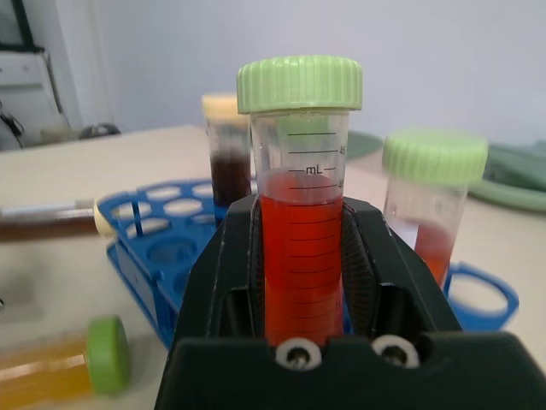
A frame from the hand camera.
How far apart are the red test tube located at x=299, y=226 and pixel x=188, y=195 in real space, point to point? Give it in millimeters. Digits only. 180
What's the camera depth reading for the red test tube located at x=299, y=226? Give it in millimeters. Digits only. 91
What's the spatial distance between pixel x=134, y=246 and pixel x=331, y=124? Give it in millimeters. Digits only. 144
